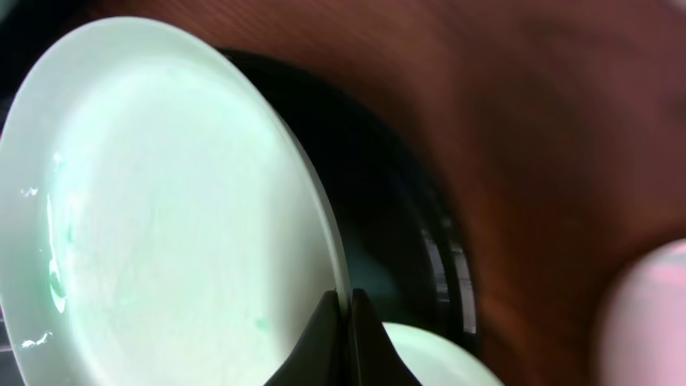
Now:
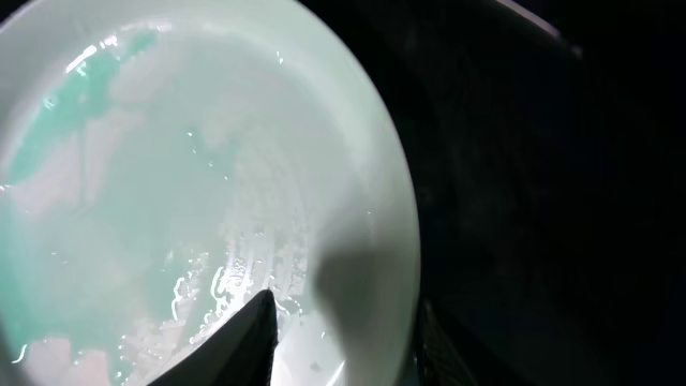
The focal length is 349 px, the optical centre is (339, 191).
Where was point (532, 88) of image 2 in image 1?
[357, 173]
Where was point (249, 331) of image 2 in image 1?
on the gripper
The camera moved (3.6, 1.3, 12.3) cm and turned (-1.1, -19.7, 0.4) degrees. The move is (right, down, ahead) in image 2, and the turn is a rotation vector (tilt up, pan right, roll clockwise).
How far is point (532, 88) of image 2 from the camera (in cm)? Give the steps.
Match in image 1: (357, 173)
Lens distortion: small
With the camera's turn undone = (357, 173) rotated by (1.1, 19.7, -0.4) degrees = (485, 164)
Parallax in y = 164 - 88 = 76 px
Pixels from centre = 164 - 191 = -27 px
Depth = (focal length * move down - pixels from centre * move ahead) / parallax = (349 * 1.3 - (-27) * 12.3) / 76 = (453.7 - (-332.1)) / 76 = 785.8 / 76 = 10.3 cm
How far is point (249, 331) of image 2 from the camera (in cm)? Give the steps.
Match in image 1: it moves with the camera, so can't triangulate
Estimated depth ~ 7.0 cm
